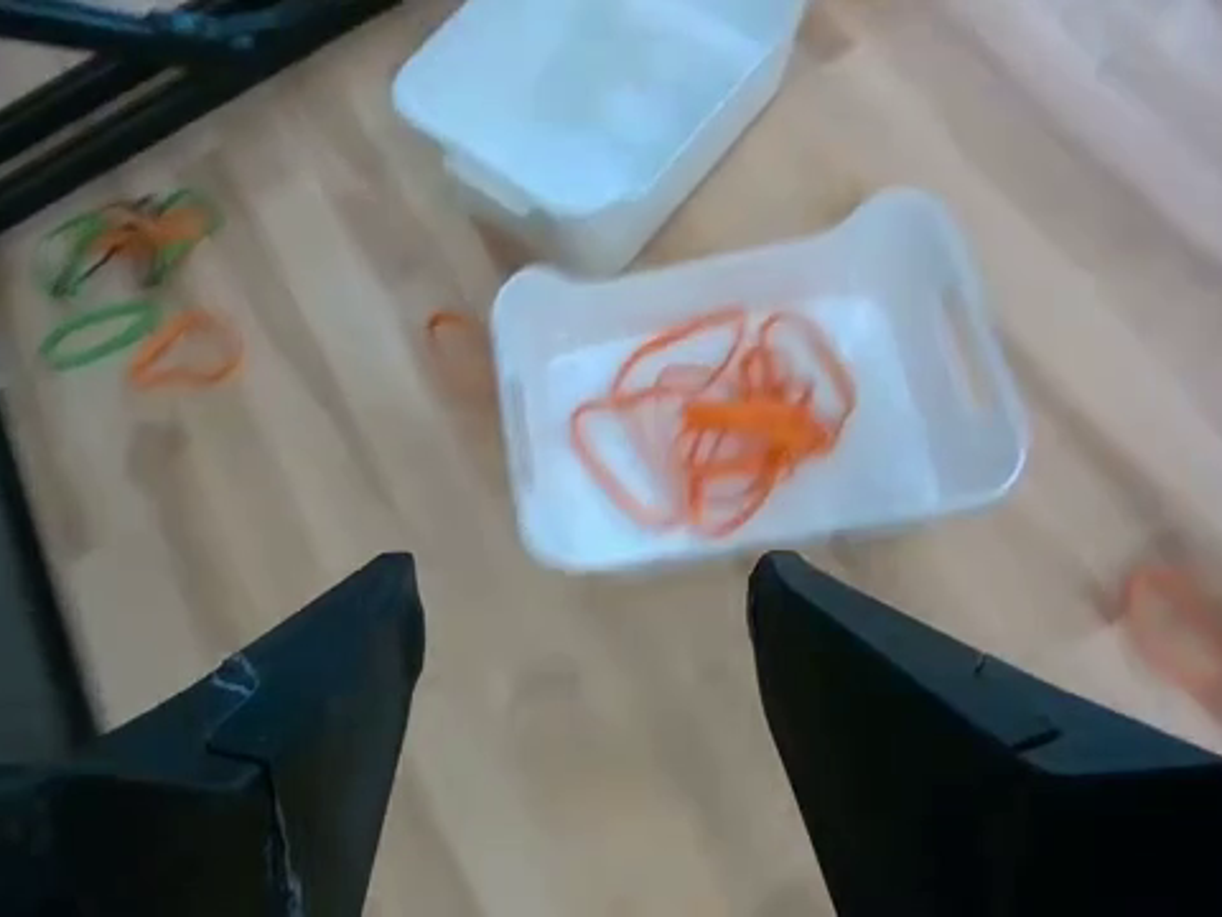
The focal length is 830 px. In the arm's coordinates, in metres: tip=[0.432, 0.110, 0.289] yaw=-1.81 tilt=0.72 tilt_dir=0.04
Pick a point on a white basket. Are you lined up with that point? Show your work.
White basket: pixel (877, 278)
Where the gripper would land if lowered straight down: (695, 697)
Gap right in the picture ≈ 0.105 m
Gap up in the picture ≈ 0.205 m
Picture right, in the arm's axes = (cos(yaw), sin(yaw)) = (cos(-1.81), sin(-1.81)) = (-0.237, -0.972)
Picture up, in the arm's axes = (-sin(yaw), cos(yaw)) = (0.972, -0.237)
Move = gap right × picture right + gap up × picture up = 0.105 × (-0.237, -0.972) + 0.205 × (0.972, -0.237) = (0.174, -0.151) m
New position = tip + move = (0.432, 0.110) + (0.174, -0.151) = (0.606, -0.041) m
Distance to move = √(0.174² + (-0.151)²) = 0.230 m
Lined up (within 0.02 m)? 0.230 ≥ 0.02, so no
